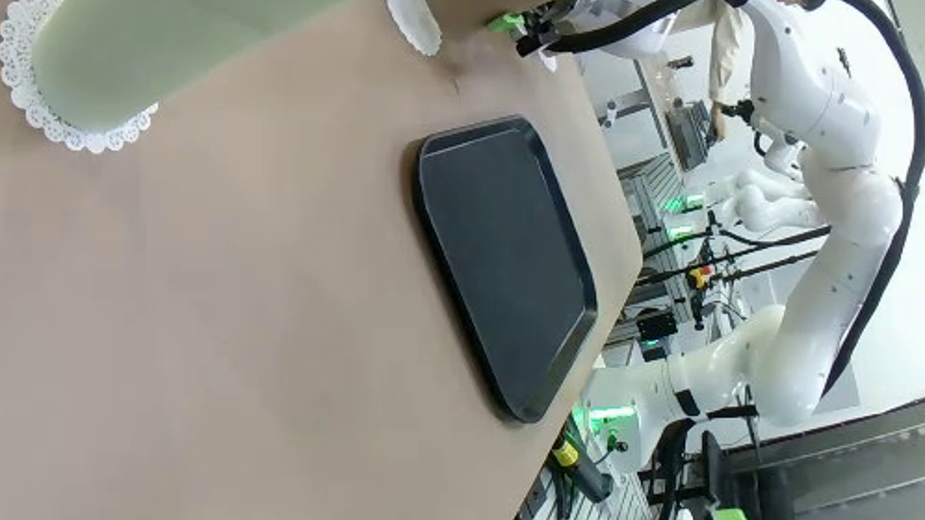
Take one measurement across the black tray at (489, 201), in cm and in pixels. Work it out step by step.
Physical size ≈ 28.6 cm
Opposite edges: (462, 128), (558, 386)
Size in pixels = √((558 − 462)² + (386 − 128)²) = 275 px
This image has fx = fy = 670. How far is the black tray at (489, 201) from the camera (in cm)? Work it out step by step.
Depth = focal length × physical size / size in pixels = 670 × 28.6 / 275 = 69.7 cm
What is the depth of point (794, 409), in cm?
93.5
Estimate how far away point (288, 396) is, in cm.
34.1
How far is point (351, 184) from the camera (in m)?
0.46
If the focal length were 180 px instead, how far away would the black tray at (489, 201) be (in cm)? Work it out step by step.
Depth = focal length × physical size / size in pixels = 180 × 28.6 / 275 = 18.7 cm
